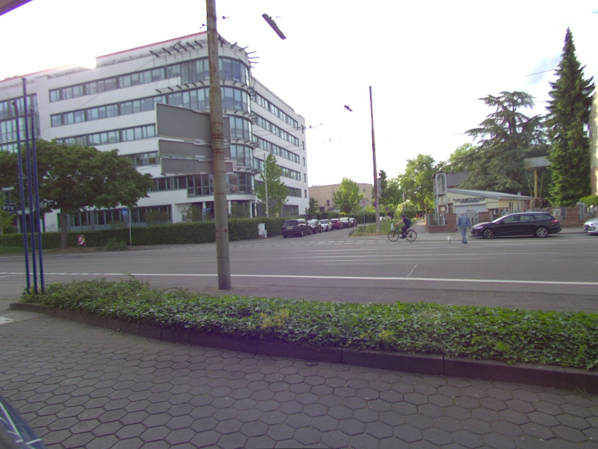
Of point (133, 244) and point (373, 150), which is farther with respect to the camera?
point (133, 244)

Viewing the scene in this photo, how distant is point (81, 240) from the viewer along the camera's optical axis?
105ft

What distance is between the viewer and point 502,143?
7375 cm

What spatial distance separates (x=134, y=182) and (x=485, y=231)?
27867 millimetres

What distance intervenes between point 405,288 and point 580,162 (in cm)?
4043

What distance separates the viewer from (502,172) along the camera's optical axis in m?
69.2

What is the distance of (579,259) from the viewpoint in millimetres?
11576

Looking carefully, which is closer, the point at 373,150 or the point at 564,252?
the point at 564,252

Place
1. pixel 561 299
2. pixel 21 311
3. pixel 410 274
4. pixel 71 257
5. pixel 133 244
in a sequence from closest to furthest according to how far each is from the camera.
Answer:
pixel 561 299
pixel 21 311
pixel 410 274
pixel 71 257
pixel 133 244

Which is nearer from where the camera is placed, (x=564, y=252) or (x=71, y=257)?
(x=564, y=252)

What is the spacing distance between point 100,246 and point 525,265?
3598cm

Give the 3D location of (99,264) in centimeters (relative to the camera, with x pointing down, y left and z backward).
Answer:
(206, 1066, -1991)

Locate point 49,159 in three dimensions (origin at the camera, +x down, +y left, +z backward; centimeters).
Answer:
(-502, 1983, -2952)

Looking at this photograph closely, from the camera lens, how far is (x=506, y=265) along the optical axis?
37.4ft

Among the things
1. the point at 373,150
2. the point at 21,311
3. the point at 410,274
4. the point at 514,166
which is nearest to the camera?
the point at 21,311

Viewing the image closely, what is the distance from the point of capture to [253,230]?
110 ft

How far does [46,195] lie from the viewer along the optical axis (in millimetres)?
30895

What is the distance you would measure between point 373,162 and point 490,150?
51.4m

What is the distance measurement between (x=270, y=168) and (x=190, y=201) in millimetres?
9619

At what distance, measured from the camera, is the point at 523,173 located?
2613 inches

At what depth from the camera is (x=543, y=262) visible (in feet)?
37.2

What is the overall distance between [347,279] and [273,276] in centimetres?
257

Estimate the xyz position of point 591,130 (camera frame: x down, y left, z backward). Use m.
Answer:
(-8.98, -28.90, -36.81)
